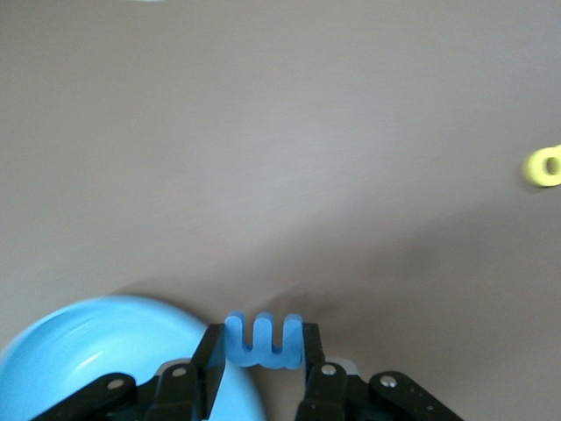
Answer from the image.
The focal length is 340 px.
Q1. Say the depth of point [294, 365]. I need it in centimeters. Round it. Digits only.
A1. 14

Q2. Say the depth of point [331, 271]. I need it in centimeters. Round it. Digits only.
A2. 23

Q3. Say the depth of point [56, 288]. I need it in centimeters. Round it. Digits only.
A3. 25

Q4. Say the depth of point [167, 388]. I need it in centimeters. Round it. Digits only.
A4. 11

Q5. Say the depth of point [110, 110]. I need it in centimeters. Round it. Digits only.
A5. 25

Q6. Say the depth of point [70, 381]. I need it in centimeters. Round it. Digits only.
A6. 24

